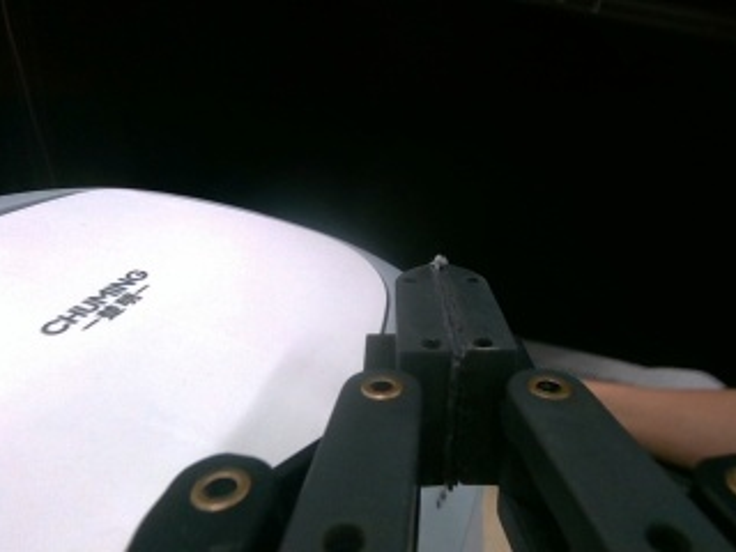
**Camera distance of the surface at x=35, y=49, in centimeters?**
About 131.6 cm.

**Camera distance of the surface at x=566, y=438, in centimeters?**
About 6.1 cm.

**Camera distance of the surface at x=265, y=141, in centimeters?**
About 129.6 cm.

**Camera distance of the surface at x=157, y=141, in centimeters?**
About 138.9 cm.

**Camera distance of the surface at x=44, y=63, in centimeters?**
About 134.2 cm.

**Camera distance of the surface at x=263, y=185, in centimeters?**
About 135.9 cm.

